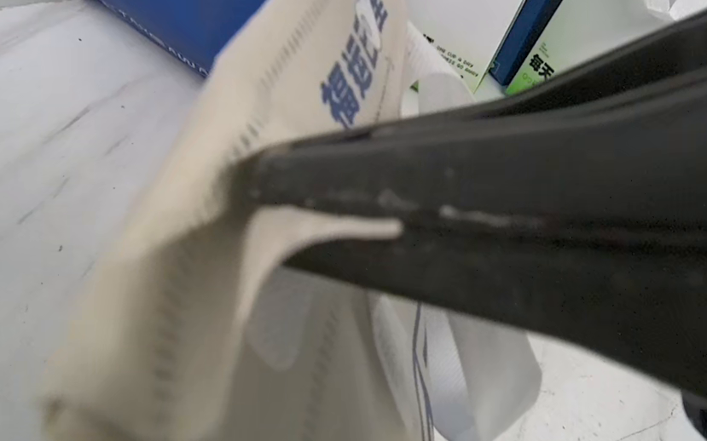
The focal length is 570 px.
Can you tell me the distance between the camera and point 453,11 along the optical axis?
523 mm

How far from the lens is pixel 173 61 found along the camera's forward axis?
0.49m

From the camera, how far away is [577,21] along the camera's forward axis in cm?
55.2

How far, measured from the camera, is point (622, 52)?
79mm

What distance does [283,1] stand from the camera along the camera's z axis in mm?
97

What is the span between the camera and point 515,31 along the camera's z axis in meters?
0.61

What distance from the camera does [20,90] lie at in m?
0.42

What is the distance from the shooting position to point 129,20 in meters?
0.49
